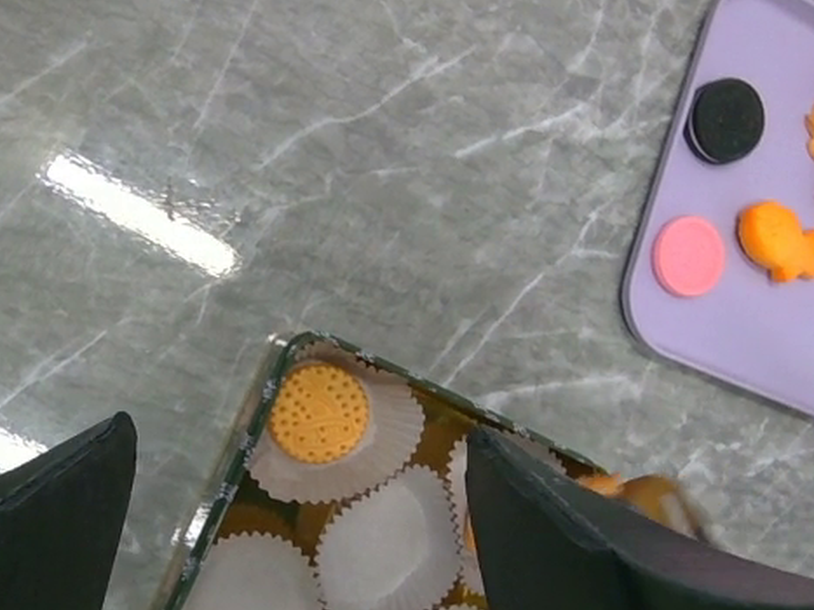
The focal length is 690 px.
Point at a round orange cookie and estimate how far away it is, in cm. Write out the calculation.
Position in the image: (319, 413)
Endpoints: (302, 460), (340, 369)
Size in pixels = √((340 − 302)² + (460 − 369)²) = 99 px
True size ≈ 4.7 cm
Distance from the camera = focal length × true size / size in pixels = 690 × 4.7 / 99 = 32.8 cm
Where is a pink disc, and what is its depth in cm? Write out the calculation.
Position in the image: (689, 257)
Endpoints: (688, 216), (688, 297)
Size in pixels = 297 − 216 = 81 px
True size ≈ 4.5 cm
Distance from the camera = focal length × true size / size in pixels = 690 × 4.5 / 81 = 38.3 cm
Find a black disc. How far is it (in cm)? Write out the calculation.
Position in the image: (725, 119)
Endpoints: (713, 165), (739, 81)
Size in pixels = √((739 − 713)² + (165 − 81)²) = 88 px
True size ≈ 4.8 cm
Distance from the camera = focal length × true size / size in pixels = 690 × 4.8 / 88 = 37.6 cm
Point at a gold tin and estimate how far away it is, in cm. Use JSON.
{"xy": [206, 518], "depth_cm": 28.8}
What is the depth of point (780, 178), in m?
0.396
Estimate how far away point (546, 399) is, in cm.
36.9
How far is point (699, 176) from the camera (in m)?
0.383
